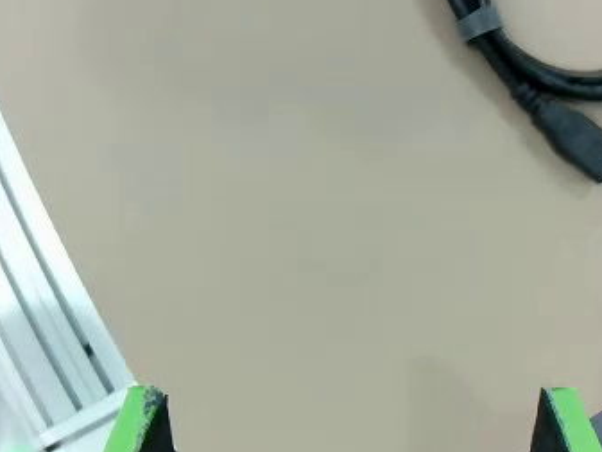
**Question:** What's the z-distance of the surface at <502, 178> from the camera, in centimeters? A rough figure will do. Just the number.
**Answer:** 30

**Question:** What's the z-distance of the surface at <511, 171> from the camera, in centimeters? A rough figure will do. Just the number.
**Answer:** 30

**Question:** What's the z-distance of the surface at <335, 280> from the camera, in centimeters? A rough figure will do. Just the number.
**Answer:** 30

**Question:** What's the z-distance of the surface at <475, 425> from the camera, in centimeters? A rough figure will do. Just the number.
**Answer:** 30

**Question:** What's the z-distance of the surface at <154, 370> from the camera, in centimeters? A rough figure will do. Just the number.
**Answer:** 30

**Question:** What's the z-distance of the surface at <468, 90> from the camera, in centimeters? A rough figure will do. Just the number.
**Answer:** 30

